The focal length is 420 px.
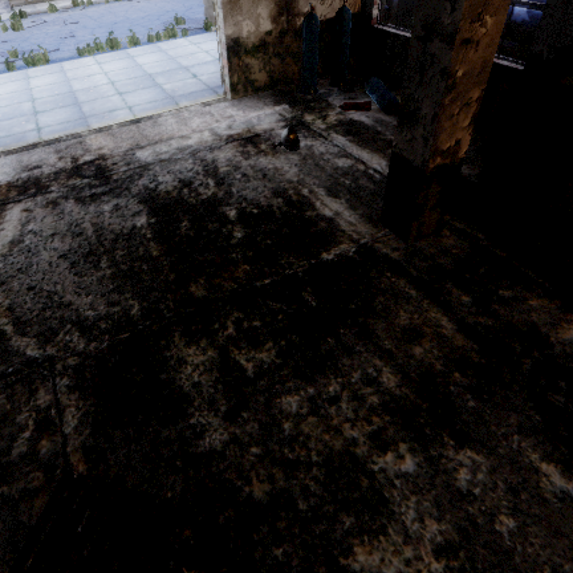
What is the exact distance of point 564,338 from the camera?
4.37 metres

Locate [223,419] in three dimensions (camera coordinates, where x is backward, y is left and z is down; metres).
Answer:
(-3.71, 0.57, 1.15)

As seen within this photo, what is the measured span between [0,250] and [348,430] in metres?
5.03

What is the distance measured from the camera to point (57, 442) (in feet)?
11.6

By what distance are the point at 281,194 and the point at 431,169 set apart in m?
2.25

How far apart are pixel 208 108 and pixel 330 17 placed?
3.25 meters

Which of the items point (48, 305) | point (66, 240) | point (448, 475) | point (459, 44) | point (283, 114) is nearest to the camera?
point (448, 475)

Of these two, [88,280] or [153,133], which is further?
[153,133]

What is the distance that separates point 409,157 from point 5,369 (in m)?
4.81

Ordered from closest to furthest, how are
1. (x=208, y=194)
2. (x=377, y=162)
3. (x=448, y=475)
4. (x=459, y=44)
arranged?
(x=448, y=475)
(x=459, y=44)
(x=208, y=194)
(x=377, y=162)

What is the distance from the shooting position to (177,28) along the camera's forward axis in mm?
13878

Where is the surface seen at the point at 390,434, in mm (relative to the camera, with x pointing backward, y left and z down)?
(-3658, -828, 1202)

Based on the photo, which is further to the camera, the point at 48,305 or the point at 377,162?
the point at 377,162

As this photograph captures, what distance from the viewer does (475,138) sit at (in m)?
7.37

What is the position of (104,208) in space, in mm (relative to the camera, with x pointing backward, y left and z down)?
(-6064, 2753, -1171)

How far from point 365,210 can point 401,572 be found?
4170 millimetres

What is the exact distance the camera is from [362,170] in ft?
22.0

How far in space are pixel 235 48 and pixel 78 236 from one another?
530 centimetres

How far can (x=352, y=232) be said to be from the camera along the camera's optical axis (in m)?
5.58

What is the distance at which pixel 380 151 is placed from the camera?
712 cm

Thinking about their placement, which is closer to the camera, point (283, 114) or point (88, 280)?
point (88, 280)

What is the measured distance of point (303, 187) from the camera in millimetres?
6380

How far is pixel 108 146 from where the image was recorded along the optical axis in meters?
7.55
